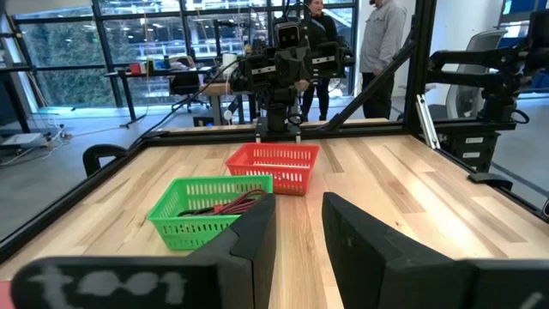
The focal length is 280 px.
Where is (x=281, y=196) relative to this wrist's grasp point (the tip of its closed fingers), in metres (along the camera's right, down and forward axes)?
(-0.001, 0.048, 0.371)

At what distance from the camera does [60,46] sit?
402.9cm

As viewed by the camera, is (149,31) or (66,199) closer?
(66,199)

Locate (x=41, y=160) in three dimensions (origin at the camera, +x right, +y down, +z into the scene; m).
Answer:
(-2.715, 0.040, 3.173)

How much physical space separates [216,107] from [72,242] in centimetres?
171.4

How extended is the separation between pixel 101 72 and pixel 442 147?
473.8 centimetres

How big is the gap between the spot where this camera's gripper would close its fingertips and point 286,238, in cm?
27.9

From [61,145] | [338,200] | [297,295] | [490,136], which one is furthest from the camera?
[61,145]

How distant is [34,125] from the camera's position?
3985mm

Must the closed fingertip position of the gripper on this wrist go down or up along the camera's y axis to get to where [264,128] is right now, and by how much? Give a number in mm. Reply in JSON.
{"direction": "up", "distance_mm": 100}

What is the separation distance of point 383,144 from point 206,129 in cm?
51.4

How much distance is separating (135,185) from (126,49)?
167.13 inches

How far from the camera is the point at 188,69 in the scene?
3455 mm

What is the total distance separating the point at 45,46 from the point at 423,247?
5495 millimetres

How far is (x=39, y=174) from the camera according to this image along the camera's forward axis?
280.7 centimetres

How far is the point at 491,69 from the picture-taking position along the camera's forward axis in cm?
76.4

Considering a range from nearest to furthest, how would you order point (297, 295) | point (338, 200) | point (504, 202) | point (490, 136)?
1. point (338, 200)
2. point (297, 295)
3. point (504, 202)
4. point (490, 136)

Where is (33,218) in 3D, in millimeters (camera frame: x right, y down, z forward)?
(-376, 94, 424)

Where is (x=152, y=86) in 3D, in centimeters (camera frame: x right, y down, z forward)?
(-180.0, -103.1, 400.2)

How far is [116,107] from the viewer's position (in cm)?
432.1

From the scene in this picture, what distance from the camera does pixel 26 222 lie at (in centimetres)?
41.1

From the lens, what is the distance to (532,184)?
2161 millimetres

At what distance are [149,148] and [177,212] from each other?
413mm

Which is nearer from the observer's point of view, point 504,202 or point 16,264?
point 16,264

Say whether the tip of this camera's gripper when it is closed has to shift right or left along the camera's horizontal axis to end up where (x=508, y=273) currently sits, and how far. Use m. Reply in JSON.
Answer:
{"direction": "right", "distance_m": 0.019}

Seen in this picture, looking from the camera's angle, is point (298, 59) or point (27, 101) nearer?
point (298, 59)

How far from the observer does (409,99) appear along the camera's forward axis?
0.726 metres
